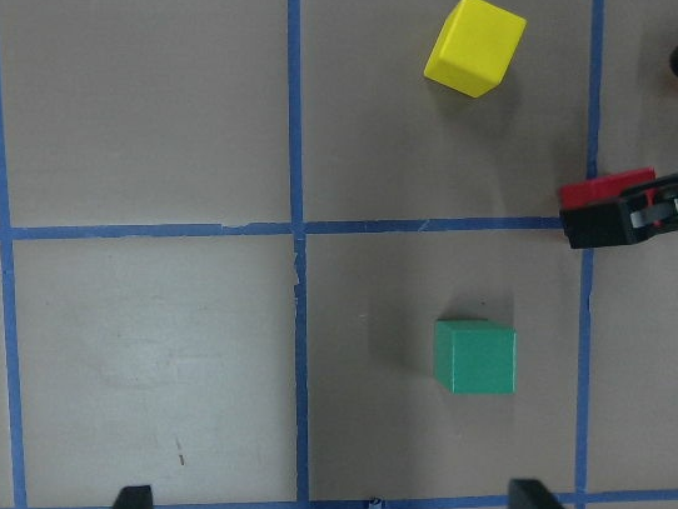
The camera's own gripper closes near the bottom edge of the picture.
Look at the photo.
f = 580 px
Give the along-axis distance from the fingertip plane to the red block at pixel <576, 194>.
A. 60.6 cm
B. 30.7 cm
B.
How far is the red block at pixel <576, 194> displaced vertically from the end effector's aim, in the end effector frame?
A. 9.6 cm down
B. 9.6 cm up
B.
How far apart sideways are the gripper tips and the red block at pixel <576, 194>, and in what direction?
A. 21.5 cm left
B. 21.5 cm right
B.
